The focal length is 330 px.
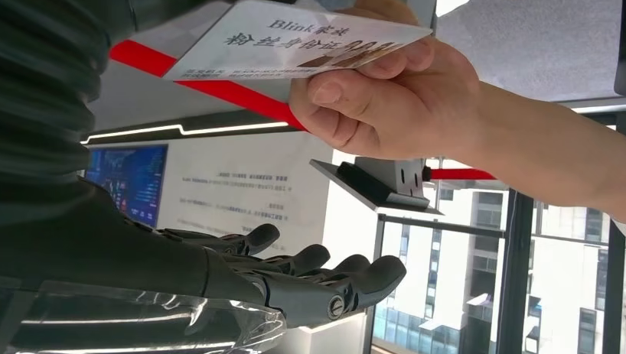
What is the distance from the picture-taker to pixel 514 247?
109.28 inches

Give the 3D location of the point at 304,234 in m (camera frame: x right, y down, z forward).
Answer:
(-0.073, 0.534, 3.066)

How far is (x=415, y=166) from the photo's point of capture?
1.186 m

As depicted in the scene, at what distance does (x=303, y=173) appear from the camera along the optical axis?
320.1 cm

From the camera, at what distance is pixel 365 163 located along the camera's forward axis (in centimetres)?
114.4

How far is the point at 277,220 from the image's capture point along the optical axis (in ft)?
10.695

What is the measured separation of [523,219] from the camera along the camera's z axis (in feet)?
9.155

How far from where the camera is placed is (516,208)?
9.263 feet

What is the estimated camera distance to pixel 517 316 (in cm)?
270.1

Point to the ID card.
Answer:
(295, 38)
